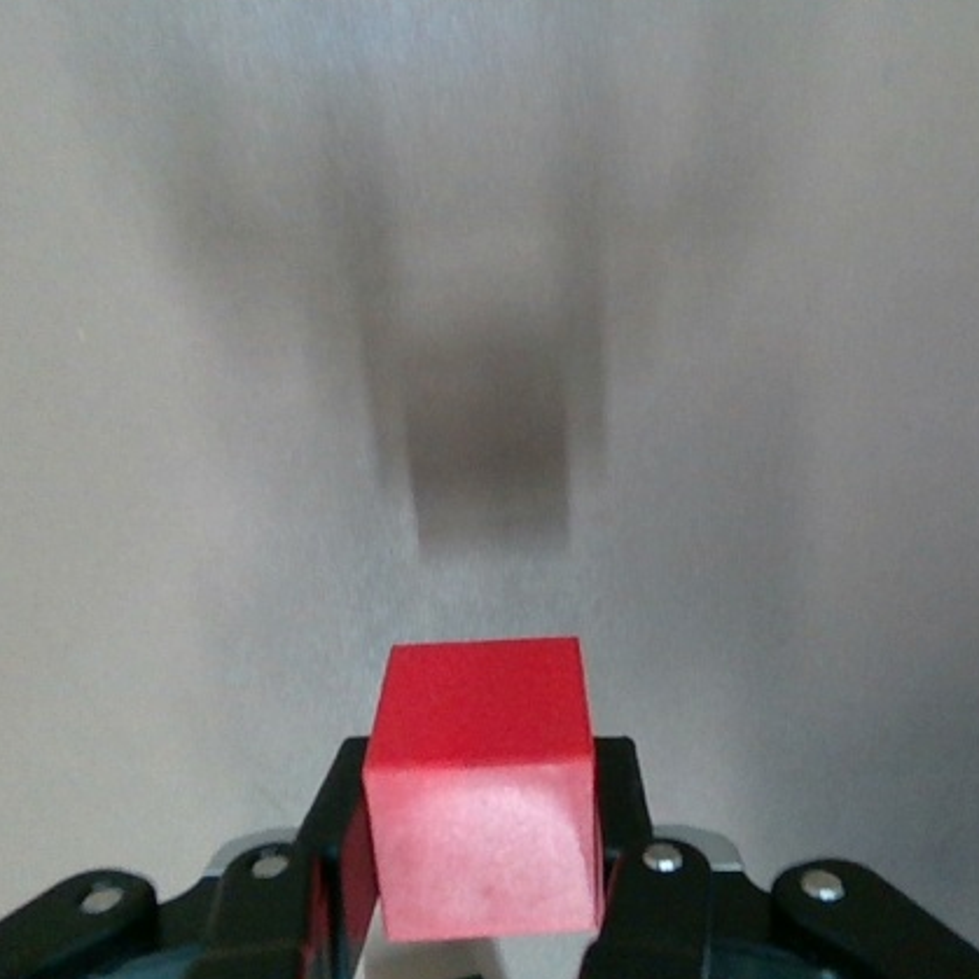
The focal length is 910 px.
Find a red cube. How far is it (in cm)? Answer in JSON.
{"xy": [482, 781], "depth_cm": 13.4}
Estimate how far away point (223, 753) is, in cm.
22.5
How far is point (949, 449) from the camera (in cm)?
21.4
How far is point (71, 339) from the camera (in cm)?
18.6
